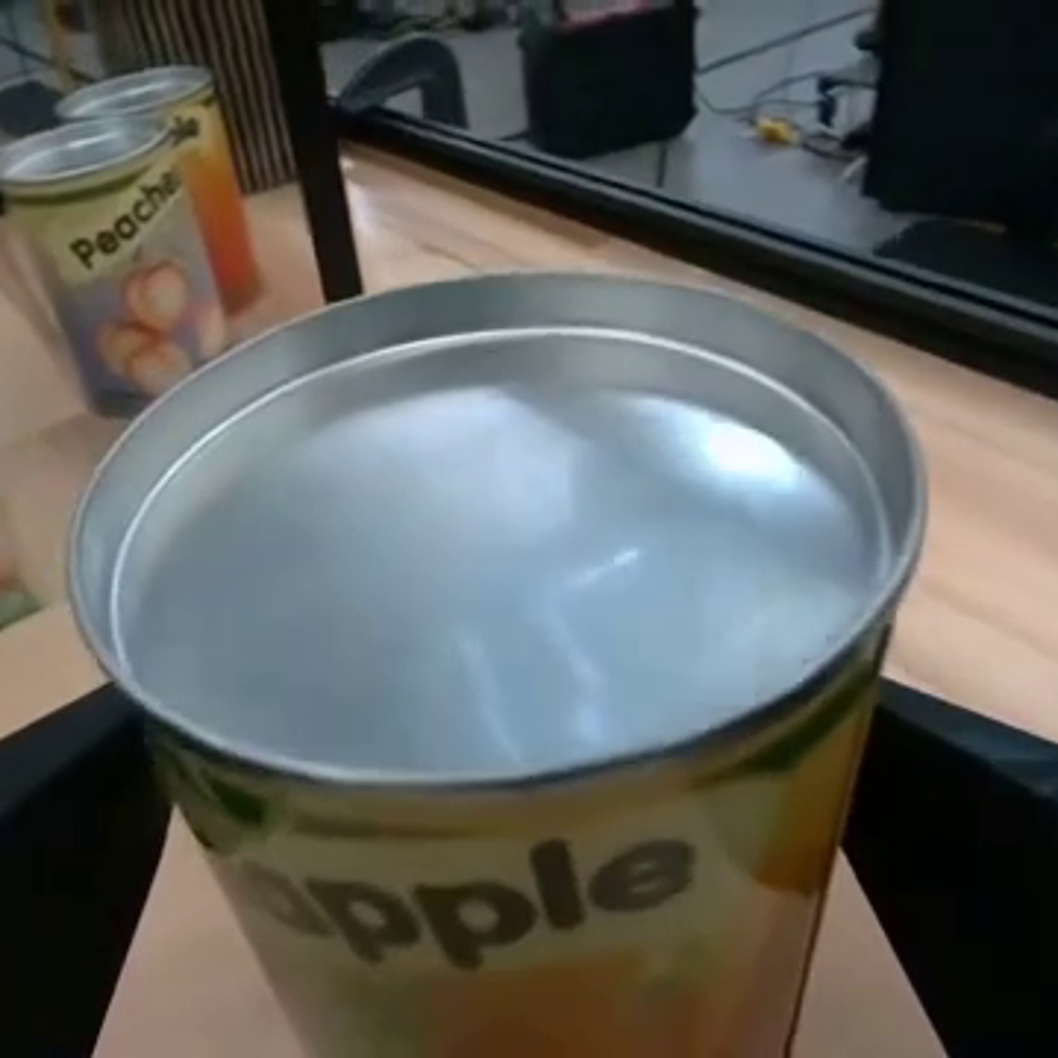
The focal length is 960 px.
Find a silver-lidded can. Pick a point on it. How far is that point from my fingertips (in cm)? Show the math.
Where the fingertips would meet: pixel (513, 699), depth ≈ 10.9 cm
Silver-lidded can: pixel (89, 177), depth ≈ 32.7 cm
Ahead = object depth - fingertip depth = 32.7 - 10.9 = 21.8 cm
Right of the fingertips ≈ -12.5 cm
Down from the fingertips ≈ -14.3 cm
Total distance = √(ahead² + right² + down²) = √(21.8² + (-12.5)² + (-14.3)²) = 28.9 cm
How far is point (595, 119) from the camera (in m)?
2.729
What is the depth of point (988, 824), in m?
0.078
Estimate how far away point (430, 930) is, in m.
0.069
